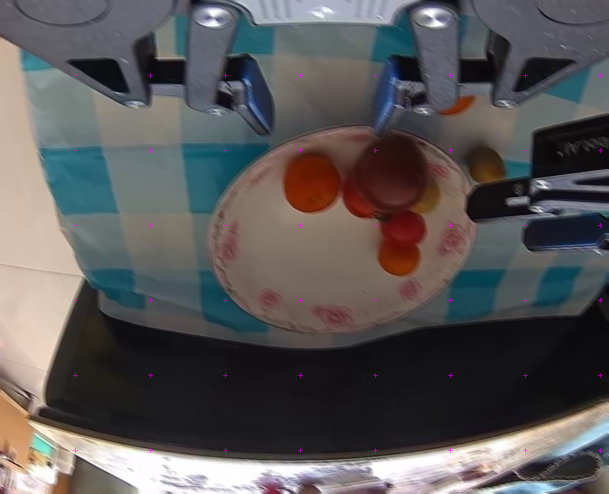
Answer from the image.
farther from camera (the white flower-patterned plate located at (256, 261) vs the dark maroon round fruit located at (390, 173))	The white flower-patterned plate
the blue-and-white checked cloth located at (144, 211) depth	0.252 m
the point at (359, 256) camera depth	0.287 m
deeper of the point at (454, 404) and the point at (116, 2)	The point at (454, 404)
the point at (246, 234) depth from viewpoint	0.255 m
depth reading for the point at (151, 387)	0.278 m
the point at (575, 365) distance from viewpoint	0.319 m
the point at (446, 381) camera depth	0.306 m
